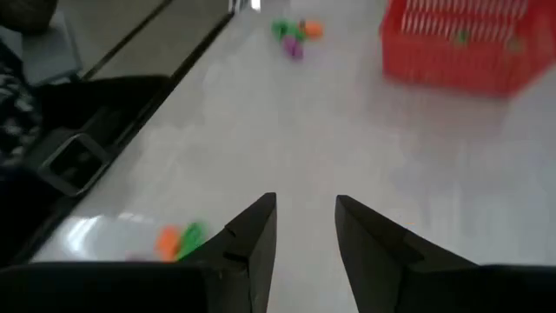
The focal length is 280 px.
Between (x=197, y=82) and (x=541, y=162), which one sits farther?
(x=197, y=82)

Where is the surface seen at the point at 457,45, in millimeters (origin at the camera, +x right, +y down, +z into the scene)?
(164, -103, 255)

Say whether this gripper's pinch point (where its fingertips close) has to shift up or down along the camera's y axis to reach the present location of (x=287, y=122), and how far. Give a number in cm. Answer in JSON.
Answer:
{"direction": "up", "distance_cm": 5.7}

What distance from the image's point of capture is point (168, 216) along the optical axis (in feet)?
0.81

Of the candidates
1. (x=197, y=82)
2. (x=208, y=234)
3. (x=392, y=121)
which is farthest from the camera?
(x=197, y=82)

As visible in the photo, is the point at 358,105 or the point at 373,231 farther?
the point at 358,105

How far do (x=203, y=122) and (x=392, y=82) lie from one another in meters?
0.22

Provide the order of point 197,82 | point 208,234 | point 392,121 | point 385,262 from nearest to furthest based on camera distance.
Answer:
point 385,262
point 208,234
point 392,121
point 197,82

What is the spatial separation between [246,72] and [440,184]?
0.827ft

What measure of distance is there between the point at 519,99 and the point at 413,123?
11.5cm

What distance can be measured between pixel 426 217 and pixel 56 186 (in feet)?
1.01

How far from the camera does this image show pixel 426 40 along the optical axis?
0.26m

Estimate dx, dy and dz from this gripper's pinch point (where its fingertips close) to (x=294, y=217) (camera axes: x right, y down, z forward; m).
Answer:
(0.003, 0.031, 0.124)

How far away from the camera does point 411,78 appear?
0.990 feet

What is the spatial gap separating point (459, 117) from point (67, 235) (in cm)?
38.6

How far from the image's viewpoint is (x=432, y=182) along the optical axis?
243mm

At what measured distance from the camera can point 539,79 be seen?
30.2cm

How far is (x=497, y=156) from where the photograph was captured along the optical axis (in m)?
0.25

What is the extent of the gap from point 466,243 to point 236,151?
0.21 meters

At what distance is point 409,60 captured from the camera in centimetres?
28.3

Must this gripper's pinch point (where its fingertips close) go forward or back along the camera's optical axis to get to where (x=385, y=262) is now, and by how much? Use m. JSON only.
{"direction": "back", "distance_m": 0.043}

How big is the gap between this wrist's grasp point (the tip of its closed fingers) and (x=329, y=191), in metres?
0.14

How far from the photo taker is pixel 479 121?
276 millimetres

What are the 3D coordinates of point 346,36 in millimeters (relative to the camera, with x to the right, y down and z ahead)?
(92, -165, 380)

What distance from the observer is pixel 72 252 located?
0.770 feet

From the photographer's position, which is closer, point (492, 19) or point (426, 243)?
point (426, 243)

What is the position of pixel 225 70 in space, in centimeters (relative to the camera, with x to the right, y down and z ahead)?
(-6.9, -11.3, 36.5)
